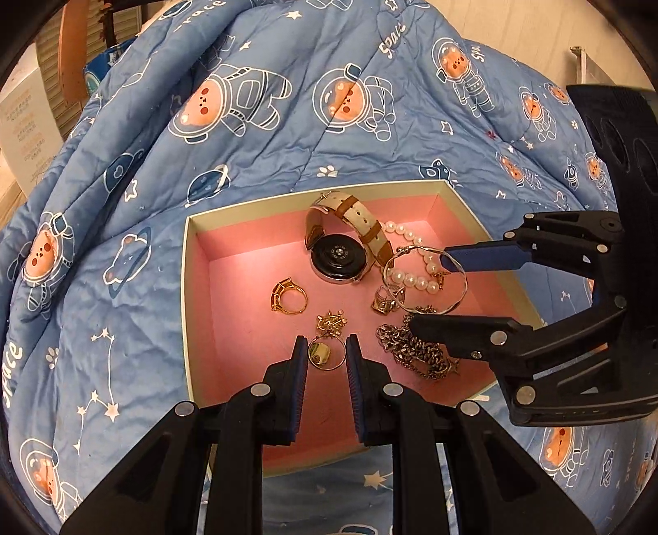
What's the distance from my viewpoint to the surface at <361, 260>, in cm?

17.8

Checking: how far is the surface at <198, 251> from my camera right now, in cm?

15.3

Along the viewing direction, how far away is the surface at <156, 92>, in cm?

14.3

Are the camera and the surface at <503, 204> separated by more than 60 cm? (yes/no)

No.

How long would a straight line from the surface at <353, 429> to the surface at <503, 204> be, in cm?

29.8

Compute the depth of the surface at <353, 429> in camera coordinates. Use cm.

12.7

